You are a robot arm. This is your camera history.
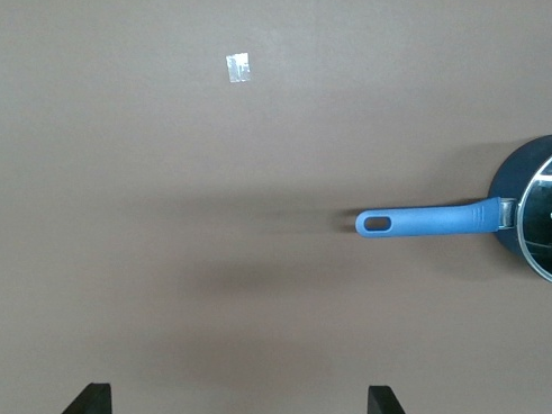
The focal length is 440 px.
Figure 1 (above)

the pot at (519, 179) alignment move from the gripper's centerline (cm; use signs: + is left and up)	[-28.2, +8.9]
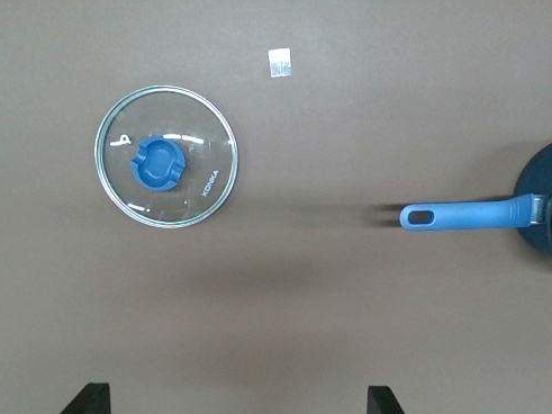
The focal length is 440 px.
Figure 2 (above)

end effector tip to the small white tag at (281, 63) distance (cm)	43.0
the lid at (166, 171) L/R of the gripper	left
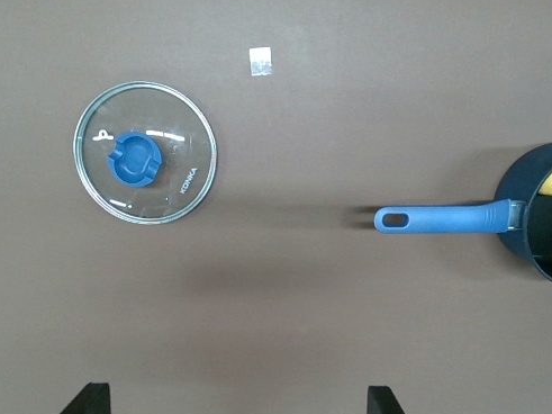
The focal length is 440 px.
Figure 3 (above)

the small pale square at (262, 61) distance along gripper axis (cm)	36.5
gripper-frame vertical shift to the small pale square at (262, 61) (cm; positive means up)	+22.7
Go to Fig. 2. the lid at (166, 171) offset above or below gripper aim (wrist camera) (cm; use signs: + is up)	+9.7
